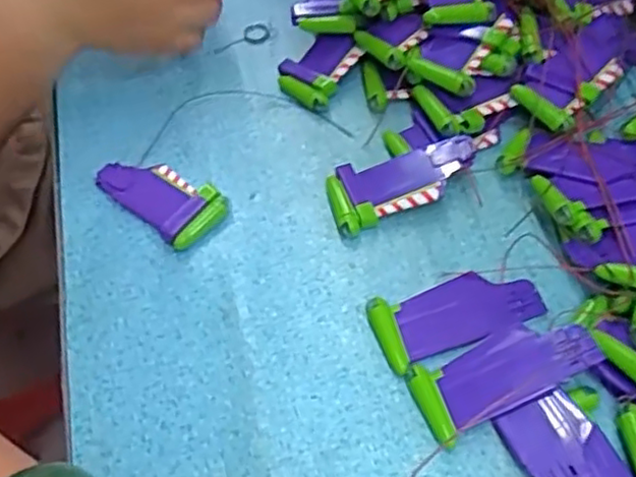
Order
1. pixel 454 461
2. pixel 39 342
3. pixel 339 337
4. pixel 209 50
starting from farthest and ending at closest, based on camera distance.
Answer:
pixel 39 342 → pixel 209 50 → pixel 339 337 → pixel 454 461

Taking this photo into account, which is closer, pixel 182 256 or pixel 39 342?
pixel 182 256

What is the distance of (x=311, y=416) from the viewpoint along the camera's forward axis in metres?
0.352

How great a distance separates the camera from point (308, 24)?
1.519 ft

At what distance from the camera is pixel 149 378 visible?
1.223 feet

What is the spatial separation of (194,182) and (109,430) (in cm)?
16.2

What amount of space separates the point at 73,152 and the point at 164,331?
154 mm

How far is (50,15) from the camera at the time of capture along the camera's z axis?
0.437m

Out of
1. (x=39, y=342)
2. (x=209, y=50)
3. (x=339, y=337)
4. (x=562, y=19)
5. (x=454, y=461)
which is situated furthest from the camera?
(x=39, y=342)

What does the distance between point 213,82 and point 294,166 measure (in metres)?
0.098

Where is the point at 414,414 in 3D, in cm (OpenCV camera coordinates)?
(4.9, 8.9, 34.8)

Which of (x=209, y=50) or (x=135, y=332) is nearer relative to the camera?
(x=135, y=332)

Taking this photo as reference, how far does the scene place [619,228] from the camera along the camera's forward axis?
36.4cm

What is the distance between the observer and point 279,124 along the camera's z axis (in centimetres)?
45.8

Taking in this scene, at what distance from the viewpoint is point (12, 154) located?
659 mm

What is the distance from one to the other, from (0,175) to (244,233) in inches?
13.99

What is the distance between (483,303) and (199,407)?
0.161 metres

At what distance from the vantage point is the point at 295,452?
1.126 feet

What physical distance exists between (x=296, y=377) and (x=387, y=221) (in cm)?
10.8

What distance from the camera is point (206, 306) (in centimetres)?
39.2

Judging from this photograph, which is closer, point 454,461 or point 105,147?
point 454,461

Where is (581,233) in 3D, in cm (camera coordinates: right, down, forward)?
(14.0, -0.3, 36.3)

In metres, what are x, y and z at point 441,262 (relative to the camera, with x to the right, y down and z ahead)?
(0.070, 0.014, 0.392)
